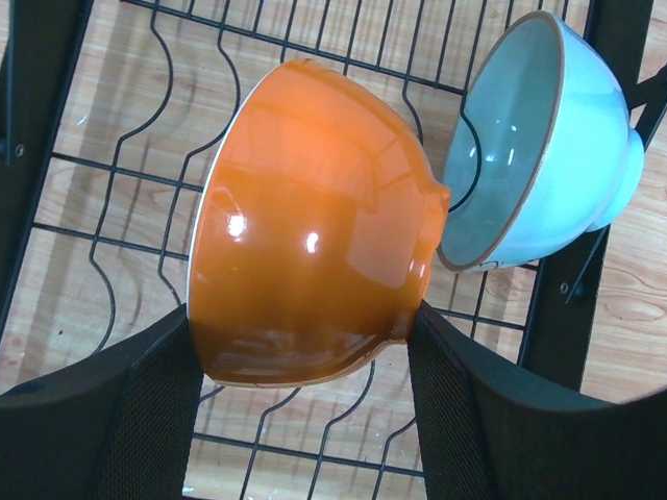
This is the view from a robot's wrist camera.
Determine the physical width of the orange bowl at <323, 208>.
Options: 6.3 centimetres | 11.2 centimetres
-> 6.3 centimetres
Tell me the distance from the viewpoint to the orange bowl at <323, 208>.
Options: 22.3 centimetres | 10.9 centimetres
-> 10.9 centimetres
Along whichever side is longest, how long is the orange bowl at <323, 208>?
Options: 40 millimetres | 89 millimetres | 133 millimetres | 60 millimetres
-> 89 millimetres
